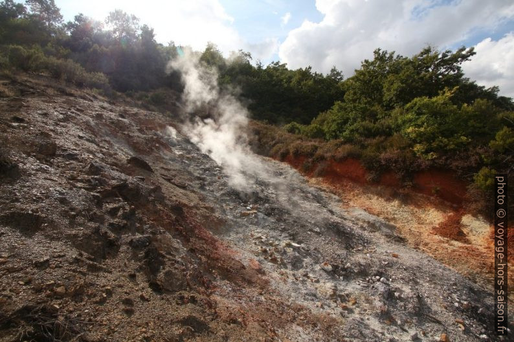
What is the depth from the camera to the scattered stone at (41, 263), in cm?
354.1
